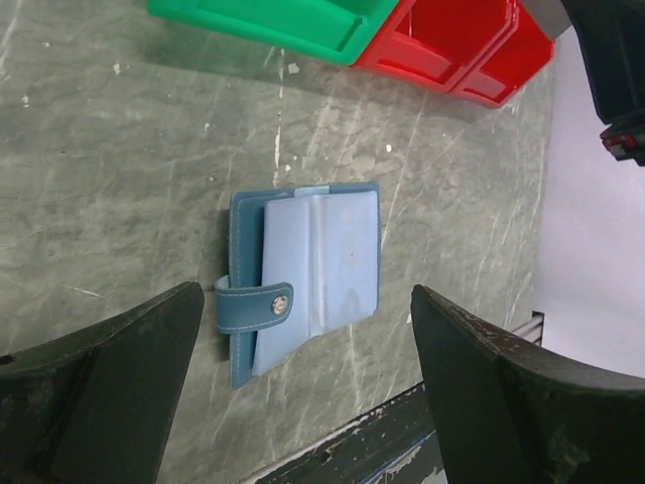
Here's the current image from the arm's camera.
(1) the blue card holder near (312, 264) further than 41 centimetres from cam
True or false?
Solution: false
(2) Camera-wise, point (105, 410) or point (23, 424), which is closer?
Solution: point (23, 424)
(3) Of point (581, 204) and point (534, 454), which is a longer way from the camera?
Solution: point (581, 204)
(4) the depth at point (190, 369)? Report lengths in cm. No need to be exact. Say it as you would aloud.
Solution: twenty-one centimetres
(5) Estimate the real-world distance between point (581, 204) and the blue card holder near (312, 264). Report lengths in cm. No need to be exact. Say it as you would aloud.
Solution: sixty-four centimetres
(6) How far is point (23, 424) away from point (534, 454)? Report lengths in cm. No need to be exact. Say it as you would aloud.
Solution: nine centimetres
